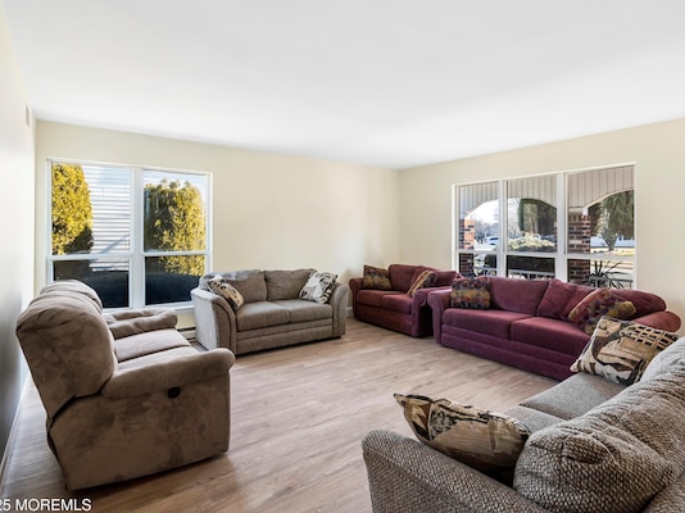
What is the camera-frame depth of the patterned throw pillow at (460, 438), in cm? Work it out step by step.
Edge pixels: (393, 395), (522, 449)
Actual size across the view: about 40.0 cm
Apparent size = sqrt((522 - 393)^2 + (449 - 395)^2) = 140 px
Focal length: about 390 px
Depth = focal length * actual size / apparent size = 390 * 40.0 / 140 = 111.4 cm
